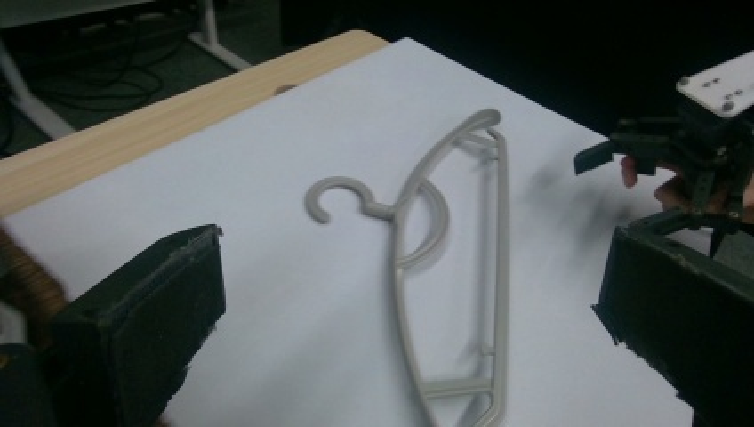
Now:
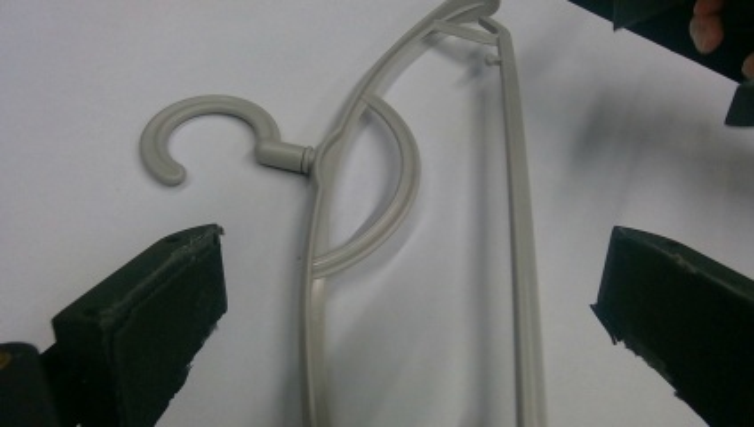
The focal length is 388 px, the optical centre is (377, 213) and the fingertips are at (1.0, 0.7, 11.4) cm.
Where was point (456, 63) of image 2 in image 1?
[472, 156]
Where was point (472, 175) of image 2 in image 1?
[479, 223]
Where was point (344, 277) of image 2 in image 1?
[412, 269]
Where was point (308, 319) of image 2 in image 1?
[396, 287]
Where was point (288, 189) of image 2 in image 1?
[380, 227]
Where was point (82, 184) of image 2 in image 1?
[281, 219]
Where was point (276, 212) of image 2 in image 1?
[375, 238]
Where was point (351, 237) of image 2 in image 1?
[414, 251]
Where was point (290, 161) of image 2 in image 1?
[381, 212]
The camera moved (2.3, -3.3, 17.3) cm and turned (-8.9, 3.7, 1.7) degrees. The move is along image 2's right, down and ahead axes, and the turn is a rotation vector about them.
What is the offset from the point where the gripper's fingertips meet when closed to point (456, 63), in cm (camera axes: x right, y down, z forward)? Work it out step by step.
Same point in image 1: (472, 156)
Lens distortion: small
Without the rotation = (472, 156) rotated by (8.9, -3.7, -1.7) degrees = (446, 91)
Disparity in y = 91 − 63 = 28 px
Pixels from centre = 91 − 213 = -122 px
Depth = (focal length × move down − pixels from centre × move ahead) ÷ disparity = (388 × (-3.3) − (-122) × 17.3) ÷ 28 = (-1280.4 − (-2110.6)) ÷ 28 = 830.2 ÷ 28 = 29.7 cm
Right of the camera ≈ 6.1 cm
Down from the camera ≈ -11.6 cm
Offset = (right, down, depth) − fingertips = (6.1, -11.6, 29.7) − (1.0, 0.7, 11.4) = (5.1, -12.3, 18.3) cm
Would closing now pinch that exact spot? no
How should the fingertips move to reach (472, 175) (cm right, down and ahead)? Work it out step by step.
Same point in image 1: (479, 223)
Lens distortion: small
Without the rotation = (479, 223) rotated by (8.9, -3.7, -1.7) degrees = (453, 160)
Disparity in x = 453 − 472 = -19 px
Pixels from centre = 453 − 377 = 76 px
Depth = (focal length × move right − pixels from centre × move ahead) ÷ disparity = (388 × 2.3 − 76 × 17.3) ÷ (-19) = (892.4 − 1314.8) ÷ (-19) = -422.4 ÷ (-19) = 22.2 cm
Right of the camera = (x − centre x) × depth ÷ focal length = (472 − 377) × 22.2 ÷ 388 = 5.4 cm
Down from the camera = (y − centre y) × depth ÷ focal length = (175 − 213) × 22.2 ÷ 388 = -2.2 cm
Offset = (right, down, depth) − fingertips = (5.4, -2.2, 22.2) − (1.0, 0.7, 11.4) = (4.4, -2.9, 10.8) cm
Would closing now pinch that exact spot? no
